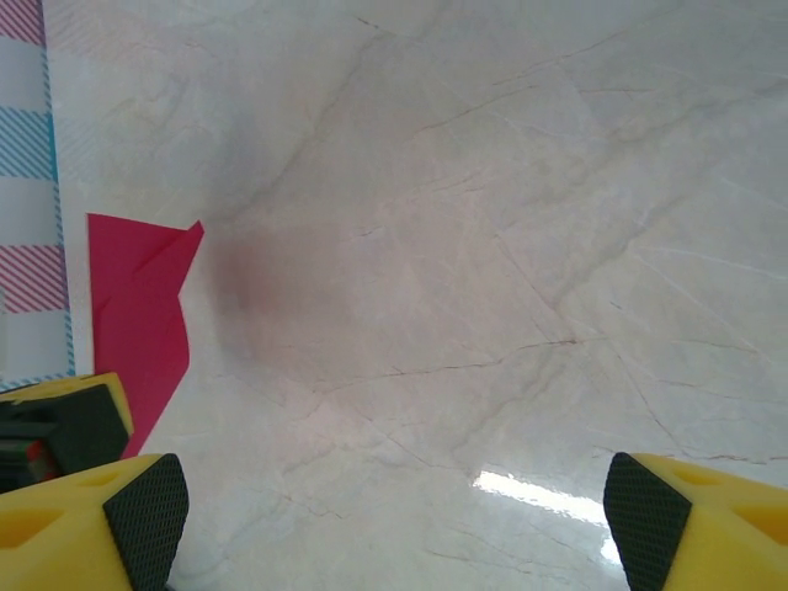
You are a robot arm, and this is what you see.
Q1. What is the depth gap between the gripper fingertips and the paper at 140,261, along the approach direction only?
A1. 215mm.

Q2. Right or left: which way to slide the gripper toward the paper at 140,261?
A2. Left.

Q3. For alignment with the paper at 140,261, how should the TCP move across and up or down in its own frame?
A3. Left: 159mm / down: 42mm.

